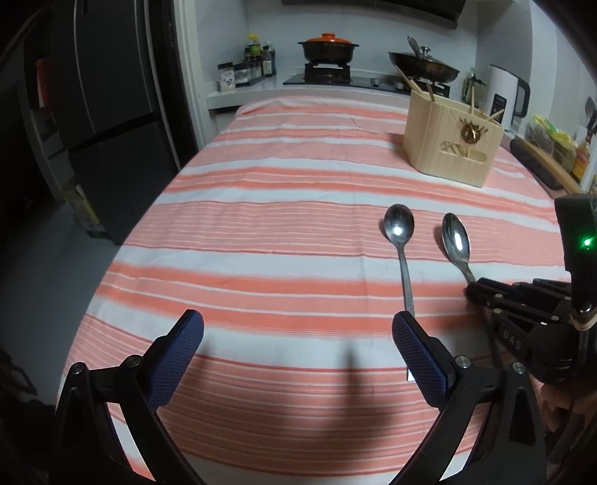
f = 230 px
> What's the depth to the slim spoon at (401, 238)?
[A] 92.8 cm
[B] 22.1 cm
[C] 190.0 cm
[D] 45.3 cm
B
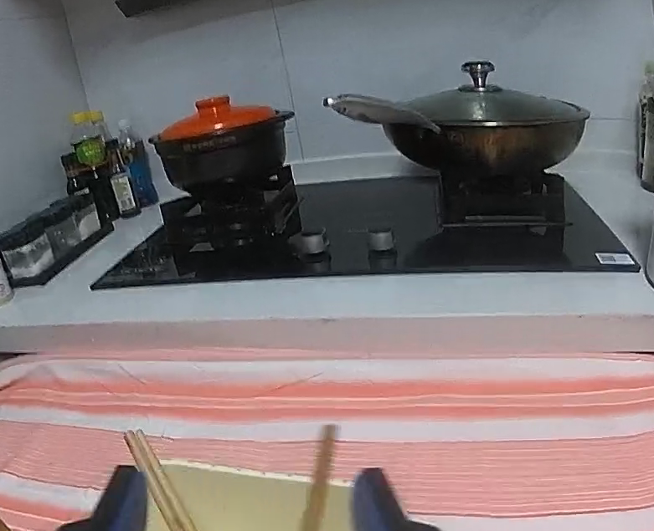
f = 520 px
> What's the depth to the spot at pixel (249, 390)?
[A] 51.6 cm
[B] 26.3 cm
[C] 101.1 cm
A
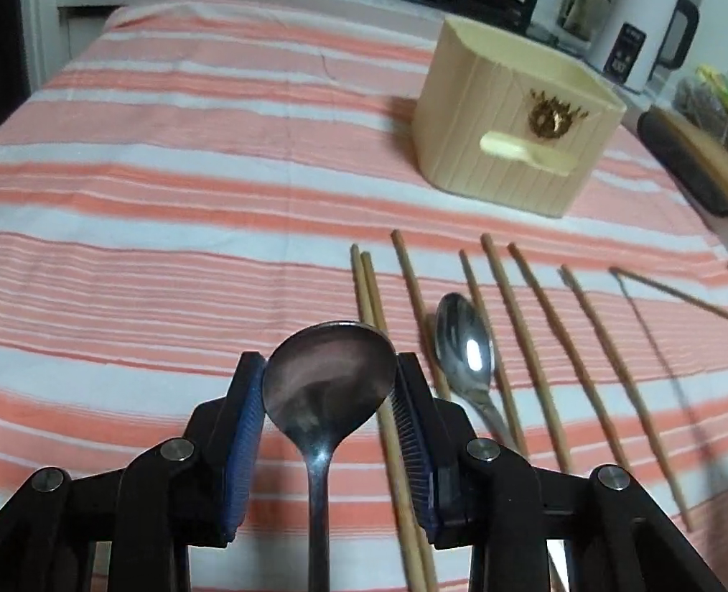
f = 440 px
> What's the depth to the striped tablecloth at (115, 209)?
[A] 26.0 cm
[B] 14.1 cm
A
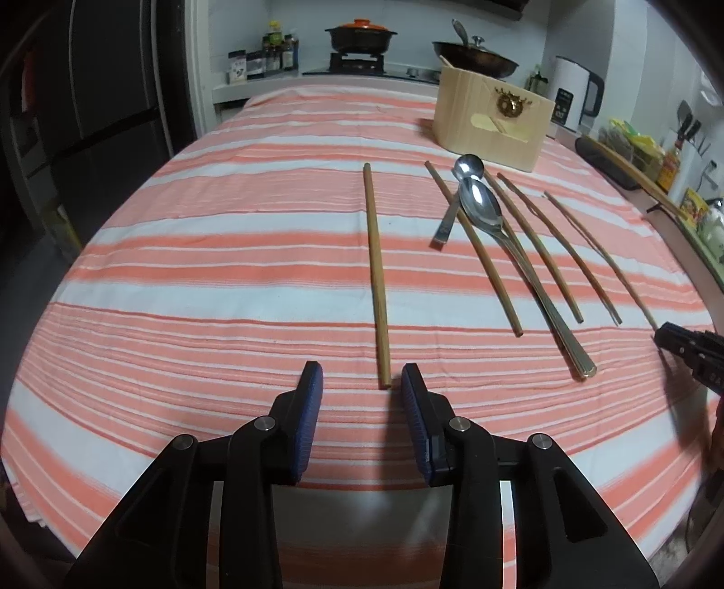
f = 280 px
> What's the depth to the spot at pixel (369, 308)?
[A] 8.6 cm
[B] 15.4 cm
B
